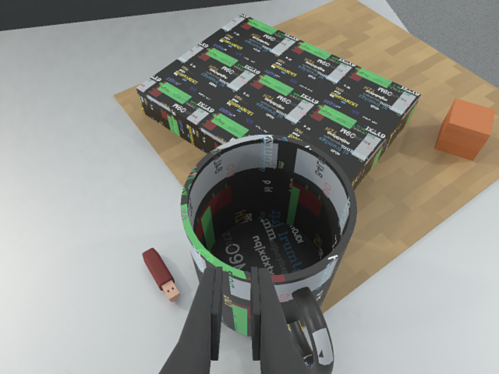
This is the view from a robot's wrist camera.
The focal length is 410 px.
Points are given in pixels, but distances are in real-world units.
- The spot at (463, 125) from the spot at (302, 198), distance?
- 6 inches.
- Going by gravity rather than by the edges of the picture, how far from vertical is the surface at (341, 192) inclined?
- 0°.
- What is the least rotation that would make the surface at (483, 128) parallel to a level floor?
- 1°.
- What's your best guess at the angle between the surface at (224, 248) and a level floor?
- 0°.
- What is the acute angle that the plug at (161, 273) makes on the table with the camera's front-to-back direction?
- 34°.
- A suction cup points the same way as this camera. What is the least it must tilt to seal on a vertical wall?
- 54°.
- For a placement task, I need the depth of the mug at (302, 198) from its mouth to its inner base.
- 4 inches.
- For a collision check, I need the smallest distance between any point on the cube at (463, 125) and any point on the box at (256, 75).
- 1 inch.
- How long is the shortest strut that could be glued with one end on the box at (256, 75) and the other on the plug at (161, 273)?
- 4 inches.
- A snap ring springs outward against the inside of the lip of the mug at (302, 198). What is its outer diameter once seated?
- 3 inches.
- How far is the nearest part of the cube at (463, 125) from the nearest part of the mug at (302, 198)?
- 6 inches.
